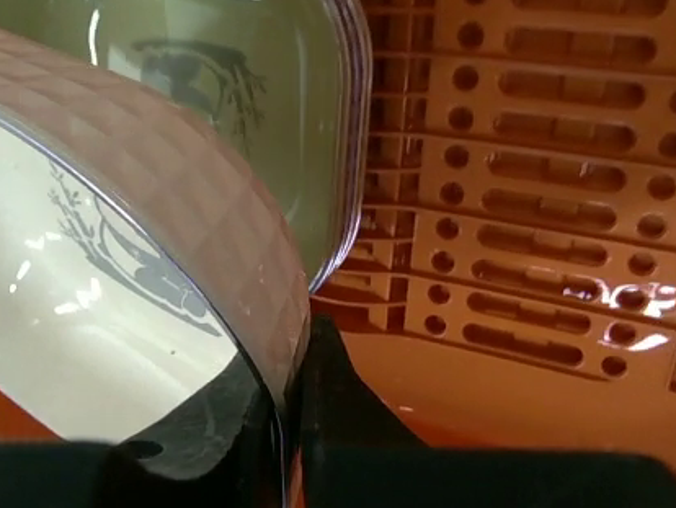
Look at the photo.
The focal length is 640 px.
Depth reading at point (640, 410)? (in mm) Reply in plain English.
From the look of it, point (640, 410) is 278 millimeters from the camera.

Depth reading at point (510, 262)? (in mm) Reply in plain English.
From the look of it, point (510, 262) is 276 millimeters from the camera.

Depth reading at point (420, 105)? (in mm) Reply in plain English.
From the look of it, point (420, 105) is 262 millimeters from the camera.

